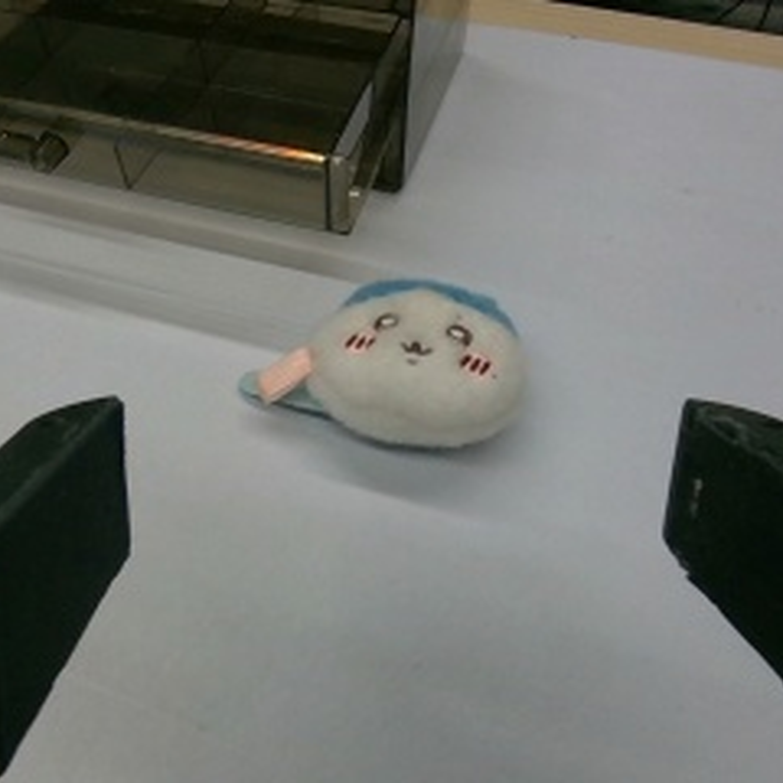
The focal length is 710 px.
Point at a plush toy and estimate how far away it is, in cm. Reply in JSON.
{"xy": [425, 363], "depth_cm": 19.2}
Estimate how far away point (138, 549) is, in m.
0.193
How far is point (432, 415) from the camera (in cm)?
18.9
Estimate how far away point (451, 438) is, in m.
0.193
